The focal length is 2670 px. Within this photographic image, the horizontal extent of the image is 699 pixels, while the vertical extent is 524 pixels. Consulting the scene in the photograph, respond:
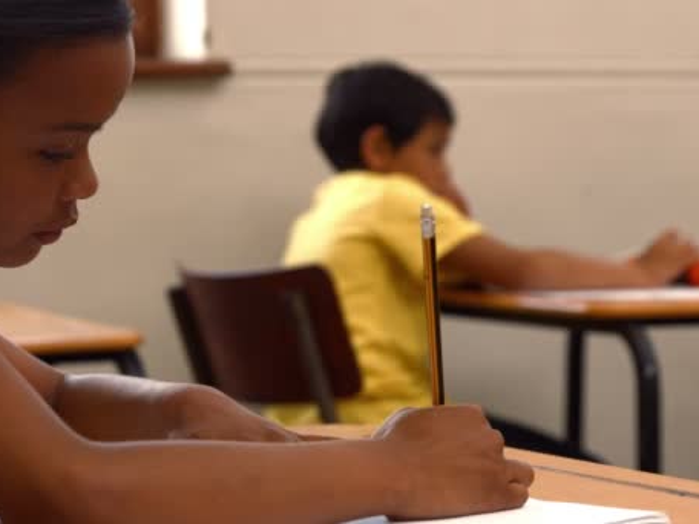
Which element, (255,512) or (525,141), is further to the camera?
(525,141)

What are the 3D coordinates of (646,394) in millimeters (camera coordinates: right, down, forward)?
(532, 238, 4805)

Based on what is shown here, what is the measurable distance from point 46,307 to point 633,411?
6.64ft

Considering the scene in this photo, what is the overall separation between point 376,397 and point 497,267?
494 mm

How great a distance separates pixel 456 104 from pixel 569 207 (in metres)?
0.53

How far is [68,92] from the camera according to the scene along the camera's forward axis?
1.78m

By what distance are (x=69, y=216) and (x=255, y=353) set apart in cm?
272

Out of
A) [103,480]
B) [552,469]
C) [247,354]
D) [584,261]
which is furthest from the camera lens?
[584,261]

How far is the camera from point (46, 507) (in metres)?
1.51

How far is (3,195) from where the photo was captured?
1.82 metres

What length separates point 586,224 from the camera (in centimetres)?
713

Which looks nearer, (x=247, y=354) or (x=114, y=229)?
(x=247, y=354)

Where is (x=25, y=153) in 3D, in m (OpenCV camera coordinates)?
(-0.22, -0.07, 1.79)

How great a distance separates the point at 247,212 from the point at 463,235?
3.66ft

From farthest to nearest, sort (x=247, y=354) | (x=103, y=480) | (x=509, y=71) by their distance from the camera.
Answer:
(x=509, y=71)
(x=247, y=354)
(x=103, y=480)

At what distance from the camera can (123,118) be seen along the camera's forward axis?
6.00 m

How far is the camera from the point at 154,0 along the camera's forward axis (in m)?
6.34

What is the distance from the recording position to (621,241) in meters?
7.21

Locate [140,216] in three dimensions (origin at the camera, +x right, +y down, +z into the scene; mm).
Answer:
(-478, -103, 6102)

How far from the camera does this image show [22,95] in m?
1.76

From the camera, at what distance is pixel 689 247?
19.0 feet

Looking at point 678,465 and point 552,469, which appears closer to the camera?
point 552,469

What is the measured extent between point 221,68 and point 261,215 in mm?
416
